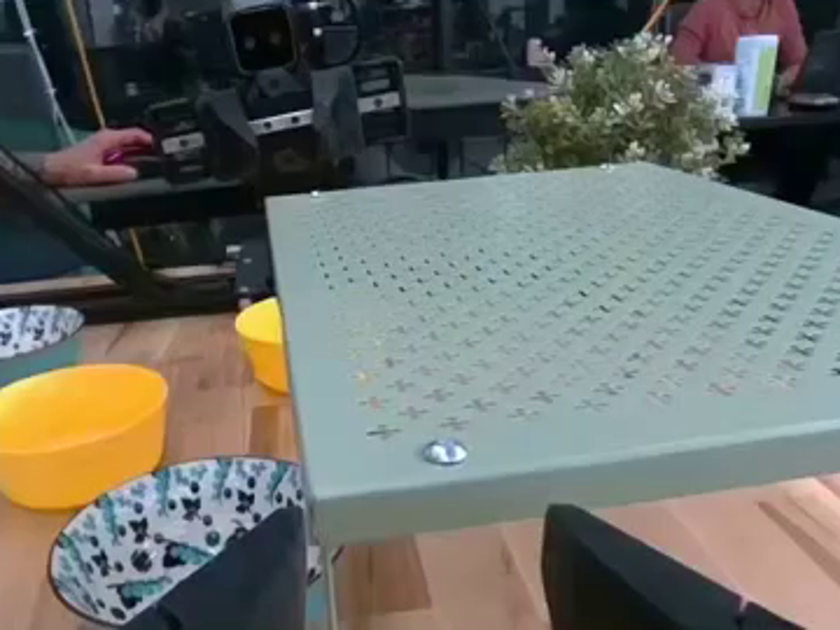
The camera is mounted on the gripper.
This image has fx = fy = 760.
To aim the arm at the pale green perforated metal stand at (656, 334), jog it 7.2 cm right and 0.1 cm up.
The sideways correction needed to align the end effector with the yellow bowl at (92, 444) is 15.6 cm left.
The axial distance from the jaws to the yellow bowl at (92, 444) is 28.0 cm.
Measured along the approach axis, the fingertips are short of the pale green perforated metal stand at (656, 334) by 10.8 cm.
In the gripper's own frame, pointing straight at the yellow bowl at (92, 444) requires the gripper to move down.
